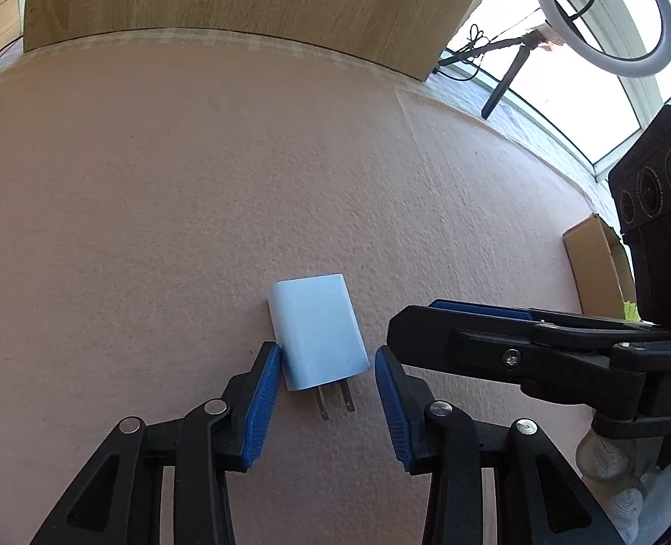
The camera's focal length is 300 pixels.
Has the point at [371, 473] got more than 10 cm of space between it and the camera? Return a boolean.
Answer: true
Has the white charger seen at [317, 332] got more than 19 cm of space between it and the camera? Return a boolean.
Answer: false
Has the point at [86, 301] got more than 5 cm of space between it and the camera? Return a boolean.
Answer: true
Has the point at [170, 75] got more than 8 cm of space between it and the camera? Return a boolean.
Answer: true
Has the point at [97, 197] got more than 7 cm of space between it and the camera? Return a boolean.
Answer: true
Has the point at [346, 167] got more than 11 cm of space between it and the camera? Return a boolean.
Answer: true
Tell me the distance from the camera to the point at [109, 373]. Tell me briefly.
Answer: About 9.8 cm from the camera.
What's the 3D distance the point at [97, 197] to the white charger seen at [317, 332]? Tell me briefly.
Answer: Just about 14.2 cm.
